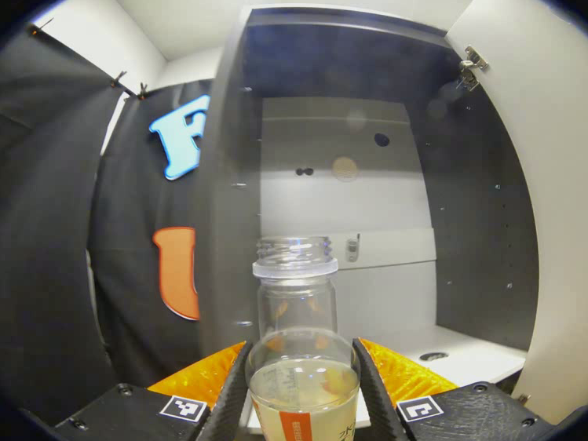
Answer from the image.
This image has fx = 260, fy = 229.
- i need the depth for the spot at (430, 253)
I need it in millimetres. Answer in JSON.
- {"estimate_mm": 421}
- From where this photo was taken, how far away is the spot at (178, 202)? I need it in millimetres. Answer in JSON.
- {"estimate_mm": 661}
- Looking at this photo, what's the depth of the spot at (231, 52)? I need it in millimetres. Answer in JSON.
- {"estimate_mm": 194}
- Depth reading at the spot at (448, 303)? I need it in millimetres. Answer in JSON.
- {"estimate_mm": 367}
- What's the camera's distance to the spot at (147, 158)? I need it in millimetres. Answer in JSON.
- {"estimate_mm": 695}
